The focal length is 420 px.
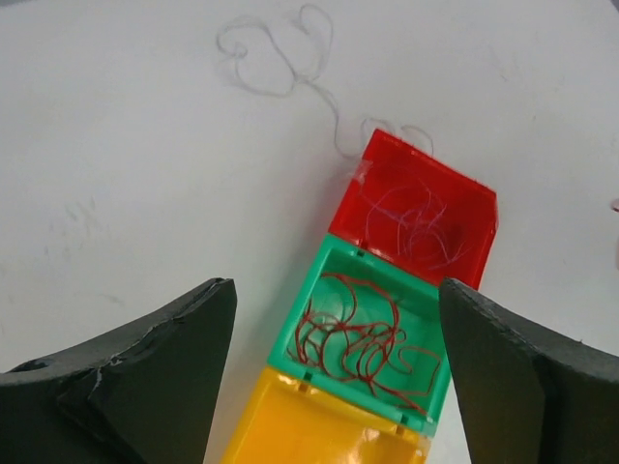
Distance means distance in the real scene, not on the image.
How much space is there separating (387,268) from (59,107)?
0.354m

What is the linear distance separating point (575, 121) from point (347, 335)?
450 millimetres

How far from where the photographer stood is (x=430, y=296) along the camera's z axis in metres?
0.371

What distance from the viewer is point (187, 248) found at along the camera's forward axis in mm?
416

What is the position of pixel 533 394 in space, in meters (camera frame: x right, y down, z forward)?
(0.041, 0.030, 0.074)

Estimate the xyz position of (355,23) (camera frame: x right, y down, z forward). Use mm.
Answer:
(59, -262, 526)

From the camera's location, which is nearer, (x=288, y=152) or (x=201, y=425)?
(x=201, y=425)

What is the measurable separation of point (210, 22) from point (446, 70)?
0.297m

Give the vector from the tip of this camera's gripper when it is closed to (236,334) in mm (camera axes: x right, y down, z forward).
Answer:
(-78, 78, 256)

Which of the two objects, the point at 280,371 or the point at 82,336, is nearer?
the point at 280,371

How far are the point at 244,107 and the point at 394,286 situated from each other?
9.91 inches

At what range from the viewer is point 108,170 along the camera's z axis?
42.0 centimetres

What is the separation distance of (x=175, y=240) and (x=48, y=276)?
0.363 ft

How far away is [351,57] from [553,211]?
32.2cm

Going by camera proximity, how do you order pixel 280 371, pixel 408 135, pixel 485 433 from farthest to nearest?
pixel 408 135 → pixel 280 371 → pixel 485 433

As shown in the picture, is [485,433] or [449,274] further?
[449,274]

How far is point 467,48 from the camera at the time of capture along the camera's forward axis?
55.5 cm

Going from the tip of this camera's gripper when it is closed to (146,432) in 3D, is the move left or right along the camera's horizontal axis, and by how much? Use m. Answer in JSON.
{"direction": "left", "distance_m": 0.042}

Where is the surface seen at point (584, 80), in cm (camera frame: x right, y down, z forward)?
(40.5, -22.3, 58.6)

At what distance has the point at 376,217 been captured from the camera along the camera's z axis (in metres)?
0.424

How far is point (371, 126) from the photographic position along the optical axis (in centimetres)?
49.3

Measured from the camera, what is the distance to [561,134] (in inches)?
21.68

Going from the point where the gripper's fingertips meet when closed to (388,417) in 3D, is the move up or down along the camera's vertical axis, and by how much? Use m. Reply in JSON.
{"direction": "down", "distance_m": 0.131}

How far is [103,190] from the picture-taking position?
41.5 centimetres

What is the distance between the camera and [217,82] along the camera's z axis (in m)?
0.467

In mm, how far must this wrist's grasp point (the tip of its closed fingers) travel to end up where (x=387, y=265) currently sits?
226

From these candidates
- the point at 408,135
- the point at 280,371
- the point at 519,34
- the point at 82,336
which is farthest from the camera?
the point at 519,34
